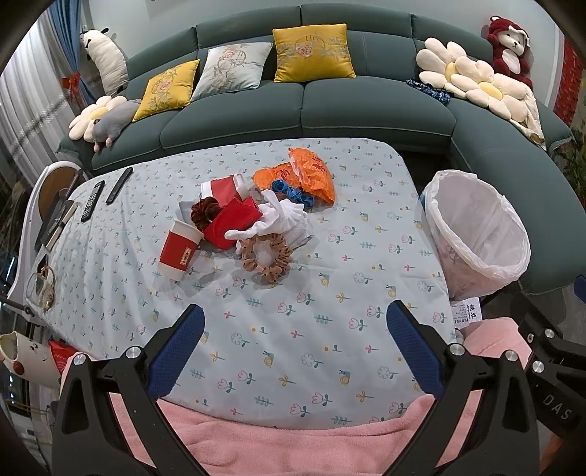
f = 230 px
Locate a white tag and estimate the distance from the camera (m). (464, 313), 0.457 m
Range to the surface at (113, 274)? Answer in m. 0.360 m
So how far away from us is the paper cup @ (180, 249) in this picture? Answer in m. 0.311 m
